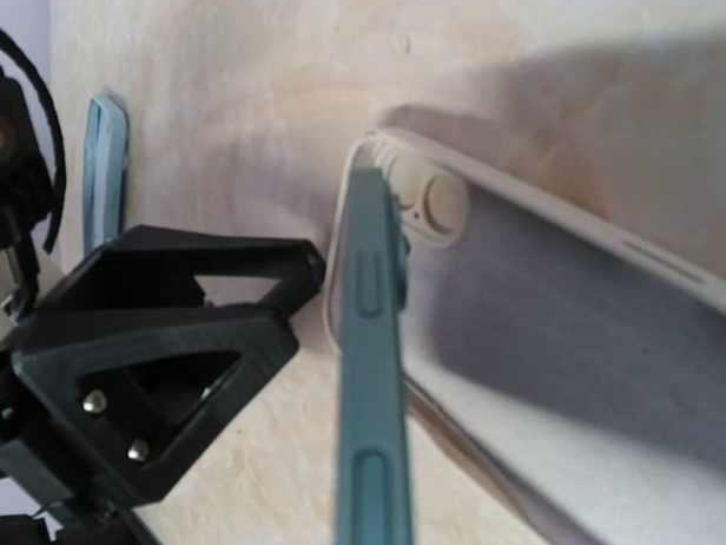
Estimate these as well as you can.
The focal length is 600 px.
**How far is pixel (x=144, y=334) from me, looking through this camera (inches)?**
6.2 in, roughly.

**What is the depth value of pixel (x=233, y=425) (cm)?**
Around 29.2 cm.

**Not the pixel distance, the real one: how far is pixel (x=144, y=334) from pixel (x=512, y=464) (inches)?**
Estimated: 4.2 in.

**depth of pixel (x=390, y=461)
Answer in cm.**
The camera is 6.2 cm from pixel (x=390, y=461).

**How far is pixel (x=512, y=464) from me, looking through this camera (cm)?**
It's roughly 15.5 cm from the lens.

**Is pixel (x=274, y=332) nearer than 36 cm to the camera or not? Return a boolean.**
true

